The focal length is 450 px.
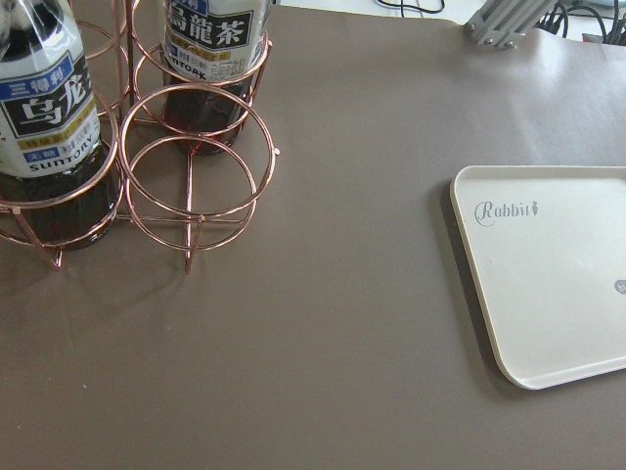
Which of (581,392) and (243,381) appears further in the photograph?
(581,392)

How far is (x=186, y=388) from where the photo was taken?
0.322 meters

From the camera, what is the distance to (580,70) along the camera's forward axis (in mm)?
608

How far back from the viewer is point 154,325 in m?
0.329

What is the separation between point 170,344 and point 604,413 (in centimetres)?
40.6

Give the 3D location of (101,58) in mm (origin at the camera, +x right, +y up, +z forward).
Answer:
(-180, 152, 385)

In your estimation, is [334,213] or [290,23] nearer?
[334,213]

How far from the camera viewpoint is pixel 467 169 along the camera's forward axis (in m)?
0.463

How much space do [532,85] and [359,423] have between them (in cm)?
45.9

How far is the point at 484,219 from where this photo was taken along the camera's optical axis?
0.462 meters

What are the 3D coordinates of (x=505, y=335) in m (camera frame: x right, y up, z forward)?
(0.178, -0.091, 0.422)

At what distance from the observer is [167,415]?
1.026 feet

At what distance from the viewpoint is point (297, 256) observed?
385mm

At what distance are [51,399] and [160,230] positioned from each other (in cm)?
13.5

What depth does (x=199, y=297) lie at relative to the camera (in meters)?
0.347

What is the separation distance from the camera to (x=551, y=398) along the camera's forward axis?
0.418m

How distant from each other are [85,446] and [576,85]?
66.6 centimetres

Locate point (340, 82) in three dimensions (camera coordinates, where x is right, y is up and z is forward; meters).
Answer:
(0.028, 0.158, 0.465)

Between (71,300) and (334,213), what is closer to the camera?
(71,300)

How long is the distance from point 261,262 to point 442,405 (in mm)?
193

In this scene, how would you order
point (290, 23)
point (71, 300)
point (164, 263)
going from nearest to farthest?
1. point (71, 300)
2. point (164, 263)
3. point (290, 23)

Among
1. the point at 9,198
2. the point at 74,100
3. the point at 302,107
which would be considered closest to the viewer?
the point at 74,100

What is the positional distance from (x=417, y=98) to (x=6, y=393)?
1.461 feet
